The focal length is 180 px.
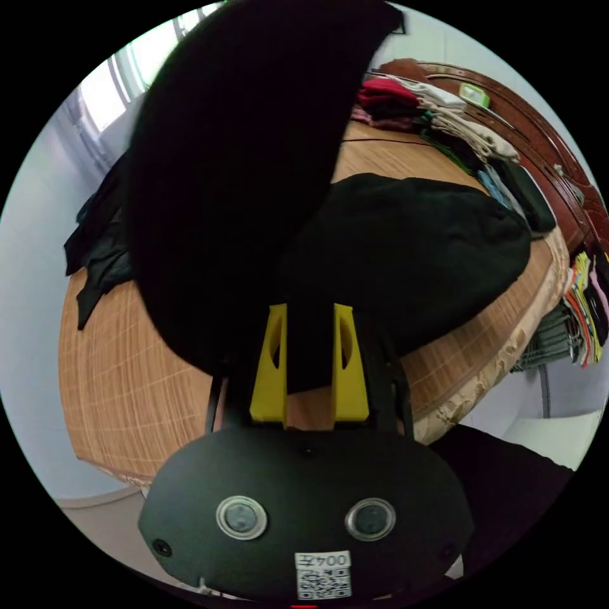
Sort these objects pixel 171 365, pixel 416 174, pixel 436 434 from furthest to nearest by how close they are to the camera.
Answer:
1. pixel 416 174
2. pixel 171 365
3. pixel 436 434

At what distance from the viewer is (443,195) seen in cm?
27.7

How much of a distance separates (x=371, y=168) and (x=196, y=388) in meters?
0.611

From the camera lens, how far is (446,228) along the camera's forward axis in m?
0.246

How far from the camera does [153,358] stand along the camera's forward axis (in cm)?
23.8

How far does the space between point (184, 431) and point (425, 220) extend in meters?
0.521

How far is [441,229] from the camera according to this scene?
9.67 inches

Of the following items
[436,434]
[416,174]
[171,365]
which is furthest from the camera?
[416,174]

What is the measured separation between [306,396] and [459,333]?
244 millimetres

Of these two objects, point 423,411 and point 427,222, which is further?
point 427,222

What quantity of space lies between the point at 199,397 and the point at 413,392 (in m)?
0.293

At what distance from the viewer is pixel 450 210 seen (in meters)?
0.262

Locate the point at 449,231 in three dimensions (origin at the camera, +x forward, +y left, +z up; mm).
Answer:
(244, -259, 143)

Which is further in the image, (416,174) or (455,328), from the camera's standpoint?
(416,174)

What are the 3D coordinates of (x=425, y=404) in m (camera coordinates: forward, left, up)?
(0.186, -0.157, -0.123)

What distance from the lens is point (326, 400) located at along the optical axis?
0.204 meters

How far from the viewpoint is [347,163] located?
0.381m

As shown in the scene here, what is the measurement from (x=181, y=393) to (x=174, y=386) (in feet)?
0.065

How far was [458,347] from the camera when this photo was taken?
205 millimetres

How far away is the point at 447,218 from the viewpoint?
25.5cm

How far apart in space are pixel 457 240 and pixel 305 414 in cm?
37.1

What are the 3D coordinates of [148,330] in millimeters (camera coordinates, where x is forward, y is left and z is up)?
(258, 297, -37)

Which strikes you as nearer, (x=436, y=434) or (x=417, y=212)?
(x=436, y=434)
